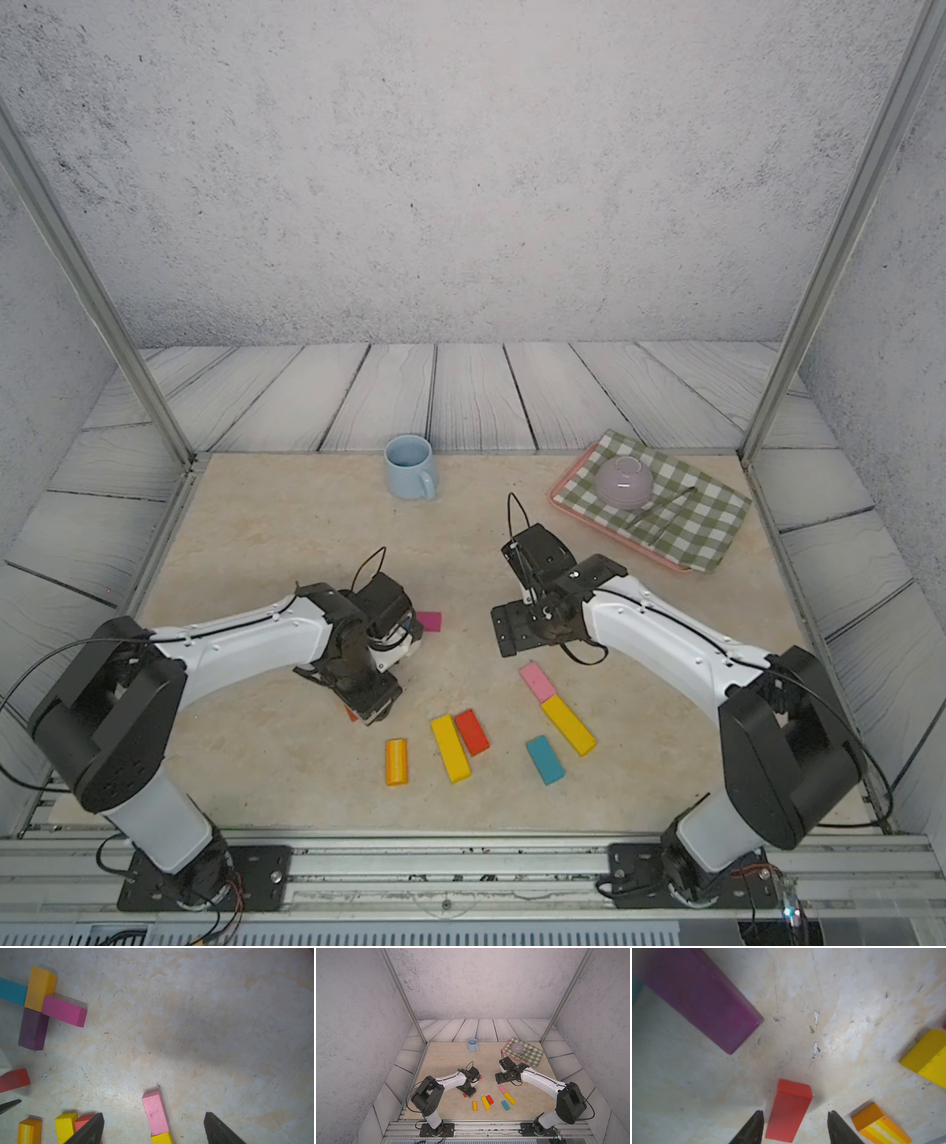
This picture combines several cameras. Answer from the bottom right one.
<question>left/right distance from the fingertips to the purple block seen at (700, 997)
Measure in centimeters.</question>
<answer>left: 4.6</answer>
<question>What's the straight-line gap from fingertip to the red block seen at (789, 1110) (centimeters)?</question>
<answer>1.0</answer>
